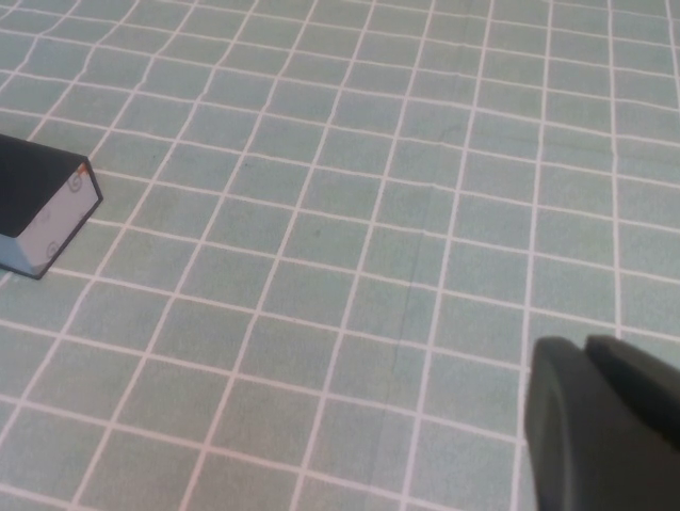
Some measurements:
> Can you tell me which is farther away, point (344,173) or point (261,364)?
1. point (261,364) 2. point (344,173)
2
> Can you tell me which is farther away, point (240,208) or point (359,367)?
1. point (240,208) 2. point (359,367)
1
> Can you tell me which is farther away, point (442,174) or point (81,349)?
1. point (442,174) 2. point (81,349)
1
